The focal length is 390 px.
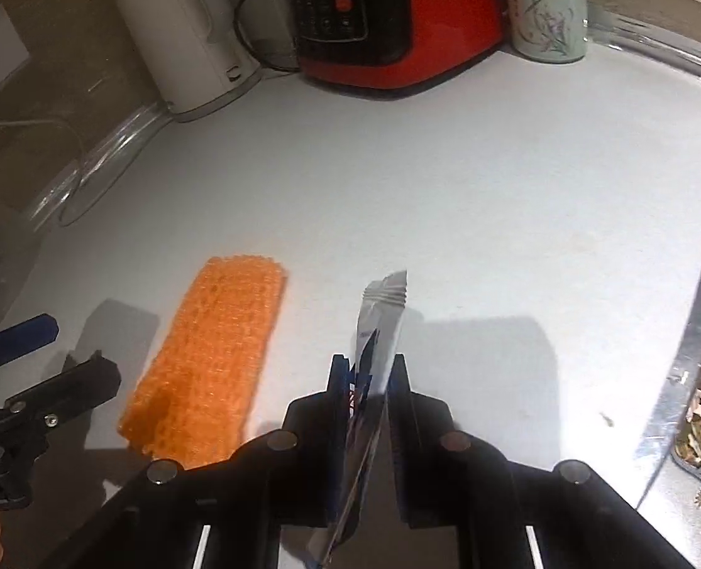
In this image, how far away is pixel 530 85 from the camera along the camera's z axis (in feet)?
0.94

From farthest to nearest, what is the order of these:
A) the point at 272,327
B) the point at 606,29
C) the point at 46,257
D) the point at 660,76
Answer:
1. the point at 46,257
2. the point at 606,29
3. the point at 660,76
4. the point at 272,327

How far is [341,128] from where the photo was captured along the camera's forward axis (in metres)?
0.32

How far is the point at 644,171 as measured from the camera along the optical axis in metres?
0.20

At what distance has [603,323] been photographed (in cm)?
15.7

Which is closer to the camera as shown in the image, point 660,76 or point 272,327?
point 272,327

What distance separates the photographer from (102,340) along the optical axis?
0.26 meters

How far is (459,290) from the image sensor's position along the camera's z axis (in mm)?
194

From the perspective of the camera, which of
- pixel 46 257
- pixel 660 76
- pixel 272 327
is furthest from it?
pixel 46 257

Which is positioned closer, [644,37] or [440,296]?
[440,296]

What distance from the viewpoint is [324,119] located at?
341 millimetres

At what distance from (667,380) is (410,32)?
311mm

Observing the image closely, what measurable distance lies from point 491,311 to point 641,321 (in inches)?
3.11

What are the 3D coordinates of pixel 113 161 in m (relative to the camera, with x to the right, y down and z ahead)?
(-0.359, -0.181, 0.484)

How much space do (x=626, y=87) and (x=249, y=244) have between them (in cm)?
35.5

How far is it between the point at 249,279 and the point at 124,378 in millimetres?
117

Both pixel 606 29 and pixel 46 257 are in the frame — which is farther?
pixel 46 257

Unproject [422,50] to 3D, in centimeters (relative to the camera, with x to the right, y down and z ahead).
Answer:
(6.1, -20.2, 28.8)

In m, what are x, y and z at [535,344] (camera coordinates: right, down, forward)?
(0.086, 0.029, 0.164)

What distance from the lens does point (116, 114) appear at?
1.576 ft

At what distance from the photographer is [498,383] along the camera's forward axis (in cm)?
16.0

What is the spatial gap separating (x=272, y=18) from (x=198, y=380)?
443 millimetres

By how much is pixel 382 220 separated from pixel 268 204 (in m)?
0.10
